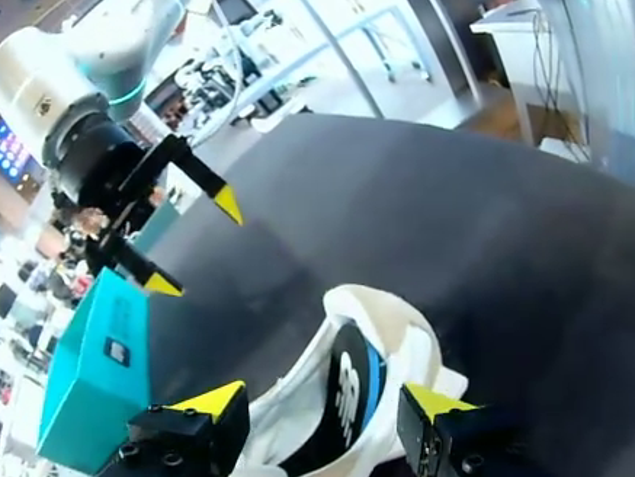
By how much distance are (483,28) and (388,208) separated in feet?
2.99

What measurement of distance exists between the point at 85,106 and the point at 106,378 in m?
0.39

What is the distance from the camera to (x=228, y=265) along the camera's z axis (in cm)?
52.3

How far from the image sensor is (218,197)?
0.892 feet

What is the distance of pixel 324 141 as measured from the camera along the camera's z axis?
632 millimetres

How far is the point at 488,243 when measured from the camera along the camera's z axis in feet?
0.86

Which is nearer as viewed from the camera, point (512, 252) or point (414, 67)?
point (512, 252)

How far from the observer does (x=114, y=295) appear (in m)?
0.56

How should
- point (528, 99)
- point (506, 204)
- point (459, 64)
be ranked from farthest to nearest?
point (459, 64) > point (528, 99) > point (506, 204)

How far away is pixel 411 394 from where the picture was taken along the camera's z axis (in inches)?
3.56

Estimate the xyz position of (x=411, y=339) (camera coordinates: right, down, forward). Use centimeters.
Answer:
(5.3, 5.6, 15.9)

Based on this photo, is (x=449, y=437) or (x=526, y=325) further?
(x=526, y=325)

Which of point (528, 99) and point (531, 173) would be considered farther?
point (528, 99)

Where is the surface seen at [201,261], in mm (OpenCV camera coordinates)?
(-242, 43, 609)

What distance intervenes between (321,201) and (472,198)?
0.24 meters

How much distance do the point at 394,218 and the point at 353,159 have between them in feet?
0.62

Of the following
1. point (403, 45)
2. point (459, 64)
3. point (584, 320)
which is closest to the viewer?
point (584, 320)

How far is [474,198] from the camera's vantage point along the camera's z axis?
1.010ft

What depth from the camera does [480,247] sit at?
10.48 inches

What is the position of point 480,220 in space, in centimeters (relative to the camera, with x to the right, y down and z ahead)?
(16.7, -2.2, 28.6)

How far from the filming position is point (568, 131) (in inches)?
30.39

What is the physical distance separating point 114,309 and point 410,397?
24.71 inches

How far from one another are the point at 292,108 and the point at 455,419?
3.13 m
